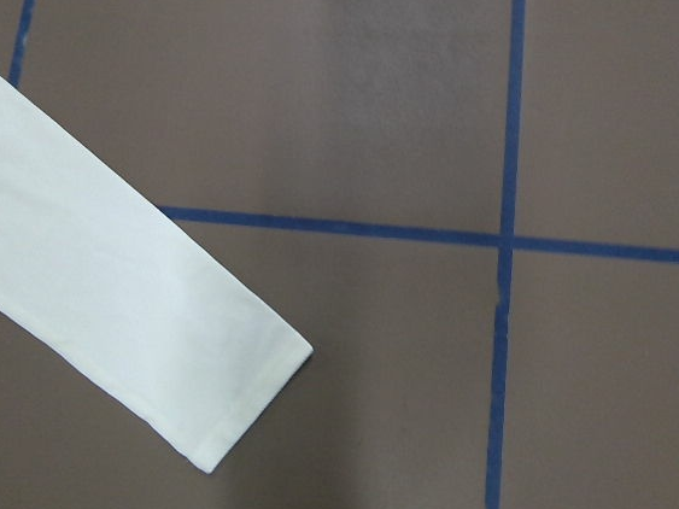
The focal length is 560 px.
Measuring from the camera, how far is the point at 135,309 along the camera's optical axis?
414 mm

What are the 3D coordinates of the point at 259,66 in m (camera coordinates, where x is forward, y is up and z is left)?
(0.434, 0.148, 0.063)

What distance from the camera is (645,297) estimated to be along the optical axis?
0.40 metres

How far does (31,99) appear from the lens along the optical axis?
0.44 meters

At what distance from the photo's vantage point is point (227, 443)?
0.40 metres

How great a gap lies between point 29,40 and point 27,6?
0.103ft

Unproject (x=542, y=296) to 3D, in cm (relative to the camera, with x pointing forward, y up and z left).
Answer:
(39.9, -2.9, -14.3)

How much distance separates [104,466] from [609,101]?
1.491 feet

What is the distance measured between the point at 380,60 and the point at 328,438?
284 millimetres

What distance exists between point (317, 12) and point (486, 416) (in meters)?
0.33

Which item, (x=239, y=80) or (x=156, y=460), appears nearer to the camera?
(x=156, y=460)

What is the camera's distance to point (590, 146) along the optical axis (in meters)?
0.41

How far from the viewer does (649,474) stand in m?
0.38

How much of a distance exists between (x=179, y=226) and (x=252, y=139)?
8.7 centimetres

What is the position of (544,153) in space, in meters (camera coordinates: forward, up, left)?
(0.412, 0.074, -0.150)

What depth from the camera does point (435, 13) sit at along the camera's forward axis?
1.415 feet

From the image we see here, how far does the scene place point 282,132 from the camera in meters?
0.43

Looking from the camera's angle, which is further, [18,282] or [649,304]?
[18,282]

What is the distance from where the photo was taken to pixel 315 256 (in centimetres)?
41.2

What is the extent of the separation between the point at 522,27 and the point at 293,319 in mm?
281
